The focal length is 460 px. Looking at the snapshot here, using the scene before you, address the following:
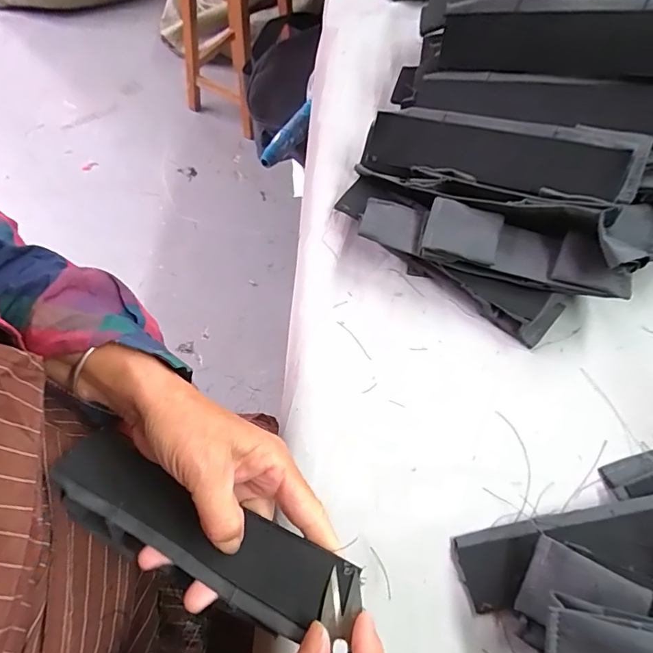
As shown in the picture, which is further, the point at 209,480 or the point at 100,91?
the point at 100,91

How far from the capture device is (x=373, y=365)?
358 mm

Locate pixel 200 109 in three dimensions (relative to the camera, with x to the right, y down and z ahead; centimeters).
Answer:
(-45.7, -74.1, 167.1)

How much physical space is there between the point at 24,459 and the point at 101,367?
80 millimetres

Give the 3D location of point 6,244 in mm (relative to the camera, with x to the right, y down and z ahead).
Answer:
(-198, -50, 268)

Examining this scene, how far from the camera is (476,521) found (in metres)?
0.303

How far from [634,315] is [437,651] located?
296 millimetres

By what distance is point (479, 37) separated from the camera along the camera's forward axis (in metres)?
0.421

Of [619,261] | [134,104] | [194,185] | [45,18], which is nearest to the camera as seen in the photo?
[619,261]

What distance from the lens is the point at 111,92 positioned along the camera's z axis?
5.924 ft

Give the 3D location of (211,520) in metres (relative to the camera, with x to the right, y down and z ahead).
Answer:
(-0.057, 0.095, 0.208)

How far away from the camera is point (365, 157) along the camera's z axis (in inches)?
16.96

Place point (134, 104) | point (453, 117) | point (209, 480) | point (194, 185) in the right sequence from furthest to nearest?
1. point (134, 104)
2. point (194, 185)
3. point (453, 117)
4. point (209, 480)

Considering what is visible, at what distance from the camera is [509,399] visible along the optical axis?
0.353 metres

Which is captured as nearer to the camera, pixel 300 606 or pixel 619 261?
pixel 300 606

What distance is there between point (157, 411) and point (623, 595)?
0.264 meters

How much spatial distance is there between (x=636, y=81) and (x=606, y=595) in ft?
1.183

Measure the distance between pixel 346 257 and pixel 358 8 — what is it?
403mm

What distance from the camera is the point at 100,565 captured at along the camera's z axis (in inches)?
10.39

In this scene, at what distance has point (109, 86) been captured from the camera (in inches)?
71.68

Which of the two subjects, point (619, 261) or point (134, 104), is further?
point (134, 104)

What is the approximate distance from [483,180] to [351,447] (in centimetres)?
23.0

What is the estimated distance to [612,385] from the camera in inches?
14.38
